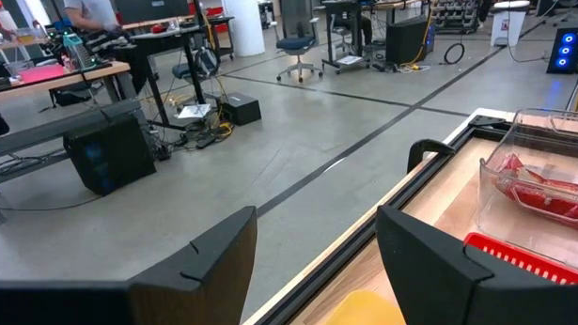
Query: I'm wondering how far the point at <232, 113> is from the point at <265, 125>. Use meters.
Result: 0.384 m
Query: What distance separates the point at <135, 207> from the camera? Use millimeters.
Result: 2085 mm
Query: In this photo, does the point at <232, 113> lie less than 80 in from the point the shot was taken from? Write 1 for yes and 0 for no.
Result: 0
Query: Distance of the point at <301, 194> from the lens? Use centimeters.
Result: 197.7 cm
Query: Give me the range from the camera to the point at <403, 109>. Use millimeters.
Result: 2983 mm
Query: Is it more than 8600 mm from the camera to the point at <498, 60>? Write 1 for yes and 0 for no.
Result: 0
